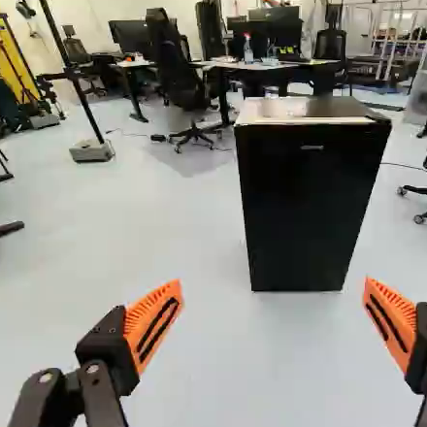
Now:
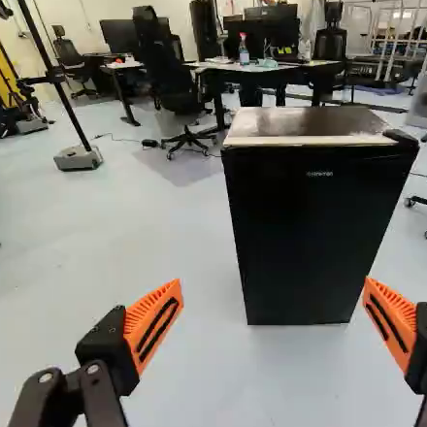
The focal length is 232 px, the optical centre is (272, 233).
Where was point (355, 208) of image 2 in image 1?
[342, 179]
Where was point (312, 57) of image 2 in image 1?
[313, 57]
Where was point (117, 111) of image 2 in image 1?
[126, 108]
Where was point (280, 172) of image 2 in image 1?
[280, 146]
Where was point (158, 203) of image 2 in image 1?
[168, 191]
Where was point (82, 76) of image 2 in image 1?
[91, 74]
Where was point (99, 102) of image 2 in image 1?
[108, 99]
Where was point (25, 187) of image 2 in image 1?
[42, 177]
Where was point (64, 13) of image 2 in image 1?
[73, 13]
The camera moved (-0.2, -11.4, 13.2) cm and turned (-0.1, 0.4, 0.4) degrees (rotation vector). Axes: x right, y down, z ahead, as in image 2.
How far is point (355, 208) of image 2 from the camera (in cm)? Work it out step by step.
Match in image 1: (342, 179)
Lens distortion: small
Corrected for the turn = (342, 179) rotated by (0.1, -0.4, -0.4) degrees = (340, 178)
Disparity in y = 178 − 208 = -30 px
Pixels from centre = 178 − 233 = -55 px
Depth = (focal length × move down − pixels from centre × move ahead) / disparity = (232 × (-11.4) − (-55) × 13.2) / (-30) = (-2644.8 − (-726)) / (-30) = -1918.8 / (-30) = 64.0 cm
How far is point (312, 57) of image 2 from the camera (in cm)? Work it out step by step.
Match in image 1: (313, 57)
Lens distortion: small
Corrected for the turn = (313, 57) rotated by (0.1, -0.4, -0.4) degrees = (310, 56)
Disparity in x = 310 − 312 = -2 px, too small to triangulate
Depth by eye ≈ 276.6 cm
